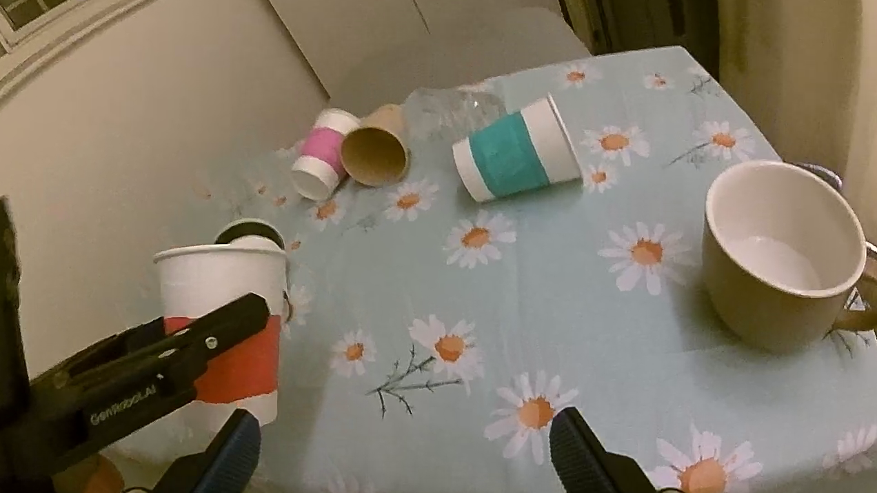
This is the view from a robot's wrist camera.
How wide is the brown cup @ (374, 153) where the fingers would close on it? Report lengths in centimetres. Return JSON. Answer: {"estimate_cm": 6.7}
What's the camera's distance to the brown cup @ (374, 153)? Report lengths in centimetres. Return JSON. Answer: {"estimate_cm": 42.7}
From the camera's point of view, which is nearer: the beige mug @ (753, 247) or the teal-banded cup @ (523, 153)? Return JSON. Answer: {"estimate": "beige mug"}
